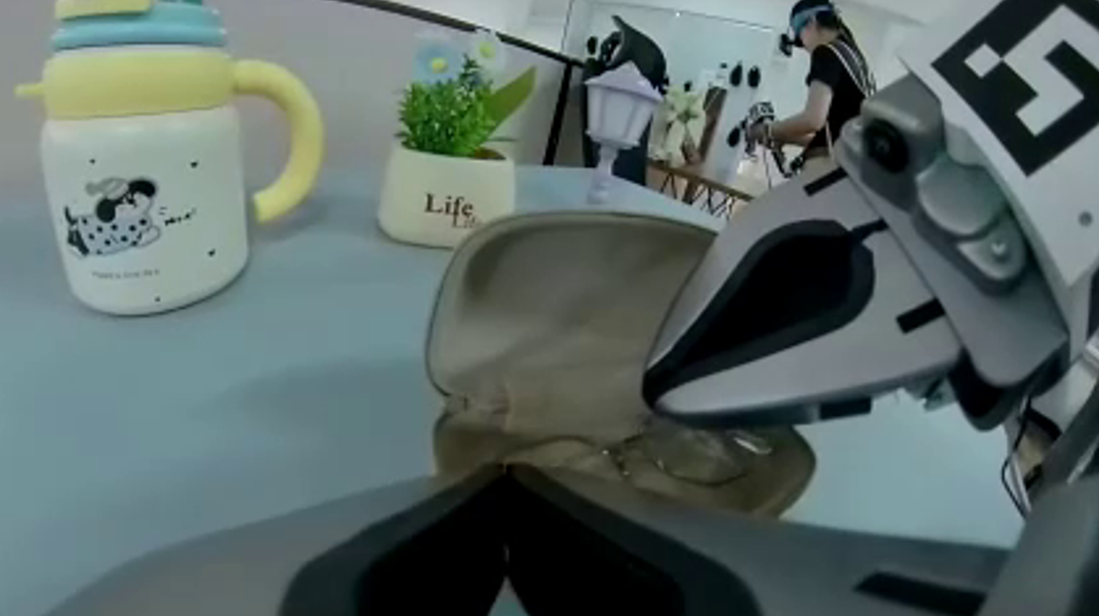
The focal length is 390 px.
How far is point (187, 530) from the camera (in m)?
0.095
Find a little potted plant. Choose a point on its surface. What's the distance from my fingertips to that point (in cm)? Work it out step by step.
Where the fingertips would meet: pixel (524, 451), depth ≈ 11.0 cm
Little potted plant: pixel (447, 176), depth ≈ 30.4 cm
Ahead = object depth - fingertip depth = 30.4 - 11.0 = 19.4 cm
Right of the fingertips ≈ -4.7 cm
Down from the fingertips ≈ -12.7 cm
Total distance = √(ahead² + right² + down²) = √(19.4² + (-4.7)² + (-12.7)²) = 23.7 cm
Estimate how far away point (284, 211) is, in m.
0.258
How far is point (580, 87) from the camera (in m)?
1.036
